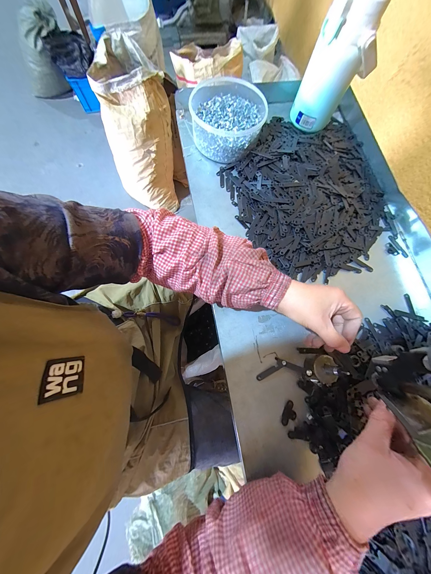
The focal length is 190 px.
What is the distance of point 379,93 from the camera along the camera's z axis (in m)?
1.079

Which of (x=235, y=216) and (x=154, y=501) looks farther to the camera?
(x=154, y=501)

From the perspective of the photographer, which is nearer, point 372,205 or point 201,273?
point 201,273

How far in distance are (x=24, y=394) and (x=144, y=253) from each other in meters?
0.187

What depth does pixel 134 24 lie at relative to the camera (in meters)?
0.893

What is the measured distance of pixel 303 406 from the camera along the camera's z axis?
0.947 feet

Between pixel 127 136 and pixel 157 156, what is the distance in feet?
0.533

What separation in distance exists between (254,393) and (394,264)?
1.181 ft

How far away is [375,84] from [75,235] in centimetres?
176.7

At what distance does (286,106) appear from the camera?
1.538ft

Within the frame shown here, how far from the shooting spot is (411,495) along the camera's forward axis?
0.554 feet

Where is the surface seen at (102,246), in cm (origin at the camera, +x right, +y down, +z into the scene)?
(-13.1, -4.8, 22.0)

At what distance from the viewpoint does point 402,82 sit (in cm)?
93.3

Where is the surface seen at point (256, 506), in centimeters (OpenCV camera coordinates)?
(4.8, 25.8, 22.3)

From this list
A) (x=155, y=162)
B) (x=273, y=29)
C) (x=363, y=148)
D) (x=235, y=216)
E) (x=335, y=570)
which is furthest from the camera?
(x=273, y=29)

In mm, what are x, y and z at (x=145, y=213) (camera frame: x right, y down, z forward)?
(-100, -105, 274)

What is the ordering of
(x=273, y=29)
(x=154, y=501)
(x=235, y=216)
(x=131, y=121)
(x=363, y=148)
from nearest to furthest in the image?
1. (x=235, y=216)
2. (x=363, y=148)
3. (x=154, y=501)
4. (x=131, y=121)
5. (x=273, y=29)

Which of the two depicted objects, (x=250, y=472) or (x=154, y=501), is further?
(x=154, y=501)

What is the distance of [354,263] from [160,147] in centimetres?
110.3

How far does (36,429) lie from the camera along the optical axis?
0.166 metres

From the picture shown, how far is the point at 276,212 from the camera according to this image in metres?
0.358

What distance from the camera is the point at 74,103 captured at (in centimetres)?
144.0

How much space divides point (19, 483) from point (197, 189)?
43.9cm
